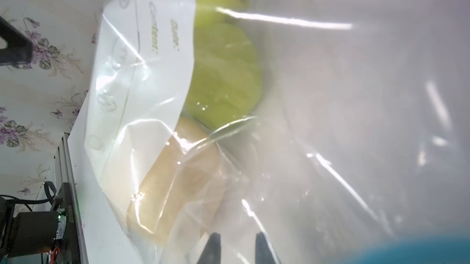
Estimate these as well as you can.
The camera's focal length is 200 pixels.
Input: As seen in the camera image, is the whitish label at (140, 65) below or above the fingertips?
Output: above
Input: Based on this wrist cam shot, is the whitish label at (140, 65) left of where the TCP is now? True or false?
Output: true
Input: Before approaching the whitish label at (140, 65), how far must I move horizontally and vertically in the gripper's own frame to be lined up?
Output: 60 millimetres left, 68 millimetres up
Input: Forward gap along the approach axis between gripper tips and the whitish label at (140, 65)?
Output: 64 millimetres
